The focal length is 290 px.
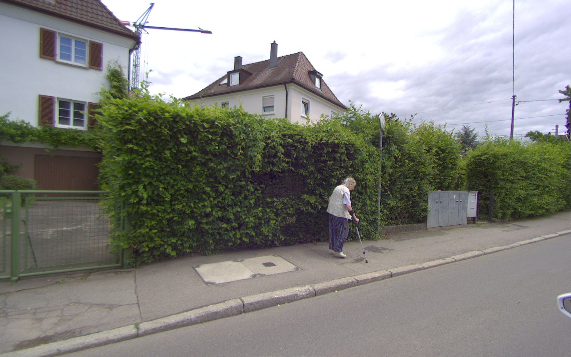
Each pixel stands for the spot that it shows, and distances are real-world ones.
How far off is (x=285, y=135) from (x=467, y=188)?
327 inches

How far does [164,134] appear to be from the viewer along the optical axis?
4.70m

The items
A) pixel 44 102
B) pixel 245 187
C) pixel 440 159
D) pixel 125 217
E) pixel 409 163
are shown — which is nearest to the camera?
pixel 125 217

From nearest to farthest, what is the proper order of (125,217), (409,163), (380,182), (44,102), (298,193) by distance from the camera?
1. (125,217)
2. (298,193)
3. (380,182)
4. (409,163)
5. (44,102)

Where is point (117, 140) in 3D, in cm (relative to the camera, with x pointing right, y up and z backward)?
(-257, 58, -441)

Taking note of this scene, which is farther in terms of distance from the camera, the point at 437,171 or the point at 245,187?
the point at 437,171

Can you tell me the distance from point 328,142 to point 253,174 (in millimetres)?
1811

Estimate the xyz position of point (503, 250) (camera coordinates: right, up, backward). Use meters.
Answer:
(4.98, -1.54, -6.76)

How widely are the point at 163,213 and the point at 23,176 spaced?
1076cm

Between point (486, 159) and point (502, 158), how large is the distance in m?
0.64

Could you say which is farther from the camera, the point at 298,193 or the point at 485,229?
the point at 485,229

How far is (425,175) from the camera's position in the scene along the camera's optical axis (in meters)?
8.70

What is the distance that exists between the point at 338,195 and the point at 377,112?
7.92ft

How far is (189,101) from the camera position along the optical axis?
5.03 metres

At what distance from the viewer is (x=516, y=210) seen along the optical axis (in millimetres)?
12181

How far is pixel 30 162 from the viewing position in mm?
12930

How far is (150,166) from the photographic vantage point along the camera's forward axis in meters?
4.61

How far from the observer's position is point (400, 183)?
8.22 metres

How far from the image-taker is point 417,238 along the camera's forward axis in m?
7.22

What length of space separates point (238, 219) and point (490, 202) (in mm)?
10302

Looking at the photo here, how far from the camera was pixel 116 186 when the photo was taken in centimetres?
453

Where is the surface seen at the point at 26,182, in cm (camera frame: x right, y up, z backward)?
(-973, -6, -1090)

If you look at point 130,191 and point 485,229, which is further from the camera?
point 485,229
